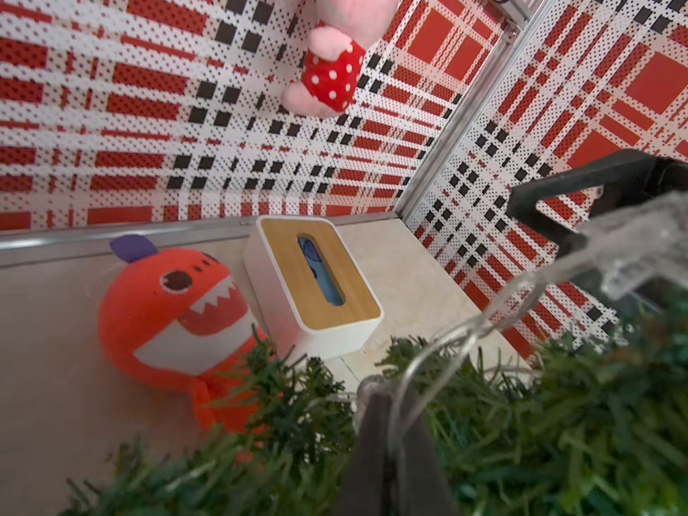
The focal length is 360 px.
distance camera to the tissue box near [326, 329] (inches) = 15.4
distance from fingertips to the orange shark-shaped plush toy near [177, 323] (inches) = 10.0
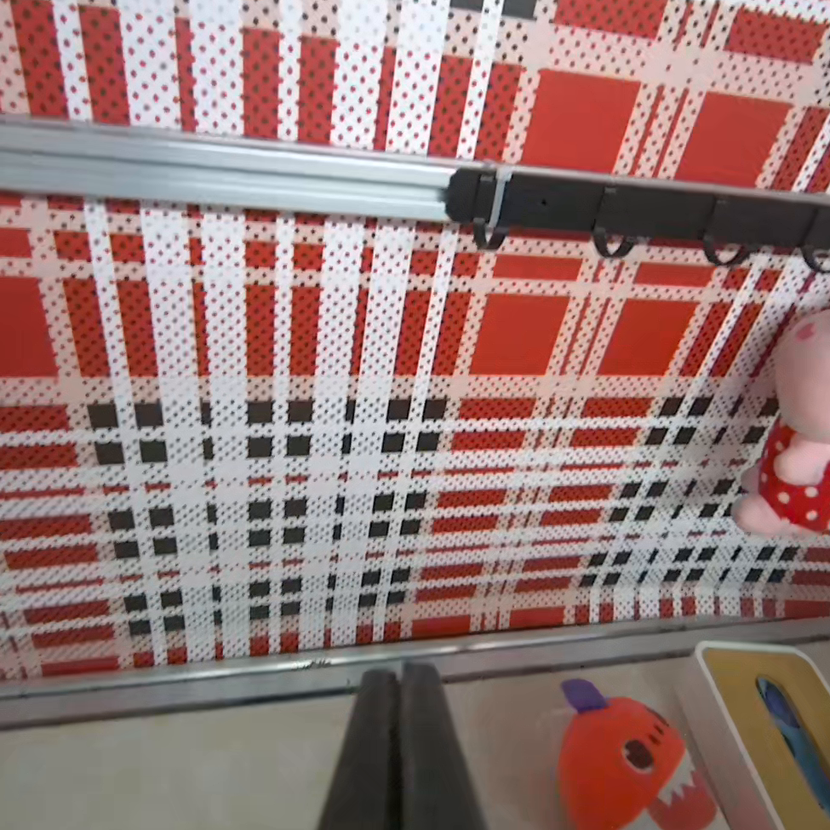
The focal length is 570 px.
distance camera to the orange monster toy near [638, 802] (inches) = 16.5
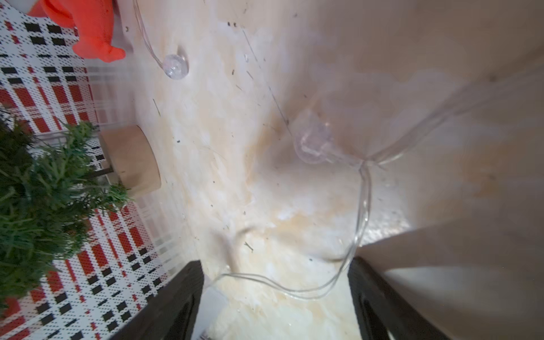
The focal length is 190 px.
distance camera to the orange plush near [85, 14] (inches) = 7.6
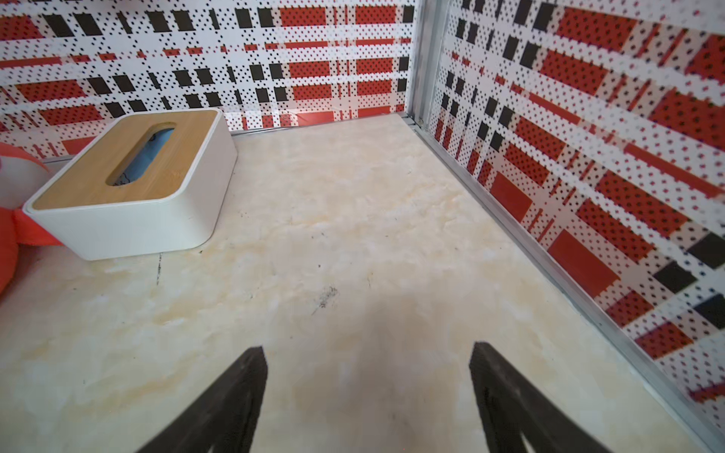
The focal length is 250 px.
distance camera to the tissue box near [134, 199] (inches) = 8.7
